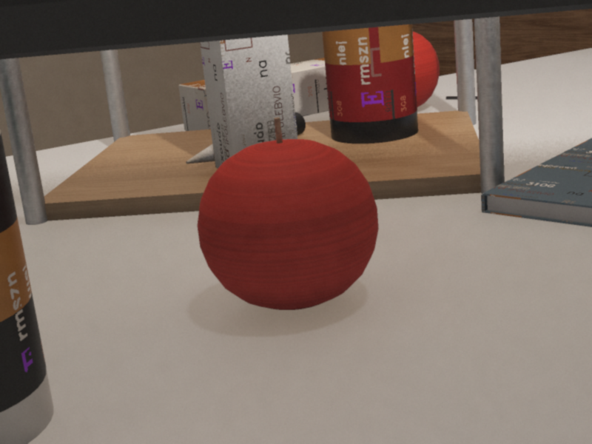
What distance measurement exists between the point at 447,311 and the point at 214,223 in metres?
0.099

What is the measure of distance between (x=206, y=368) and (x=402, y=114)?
1.066 feet

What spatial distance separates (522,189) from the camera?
1.597ft

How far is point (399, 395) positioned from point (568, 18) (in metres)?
3.972

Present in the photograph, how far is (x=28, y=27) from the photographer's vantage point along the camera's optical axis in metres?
0.180

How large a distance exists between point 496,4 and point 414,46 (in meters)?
0.582

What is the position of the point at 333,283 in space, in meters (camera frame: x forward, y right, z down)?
(0.366, 0.015, 0.024)

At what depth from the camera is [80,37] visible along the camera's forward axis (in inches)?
7.05

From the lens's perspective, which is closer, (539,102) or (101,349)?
(101,349)

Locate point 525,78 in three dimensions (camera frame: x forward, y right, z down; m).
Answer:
(0.877, 0.216, -0.136)

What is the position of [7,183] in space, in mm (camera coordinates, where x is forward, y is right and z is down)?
(294, -91, -12)

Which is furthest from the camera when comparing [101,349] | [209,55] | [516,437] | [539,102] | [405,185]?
[539,102]

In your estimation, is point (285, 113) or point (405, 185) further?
point (285, 113)

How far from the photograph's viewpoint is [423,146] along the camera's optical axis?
602mm

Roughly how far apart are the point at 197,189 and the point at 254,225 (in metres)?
0.205

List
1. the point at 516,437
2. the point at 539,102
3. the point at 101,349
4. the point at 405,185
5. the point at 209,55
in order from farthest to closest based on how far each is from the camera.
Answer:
the point at 539,102 > the point at 209,55 > the point at 405,185 > the point at 101,349 > the point at 516,437

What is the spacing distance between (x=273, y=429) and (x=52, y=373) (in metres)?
0.102

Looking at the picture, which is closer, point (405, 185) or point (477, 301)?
point (477, 301)

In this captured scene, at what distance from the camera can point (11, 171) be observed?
702mm

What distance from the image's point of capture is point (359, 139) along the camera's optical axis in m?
0.626

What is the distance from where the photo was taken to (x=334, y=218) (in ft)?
1.167

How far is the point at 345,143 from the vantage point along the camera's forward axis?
63.3 centimetres

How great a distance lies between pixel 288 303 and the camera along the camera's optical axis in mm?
369
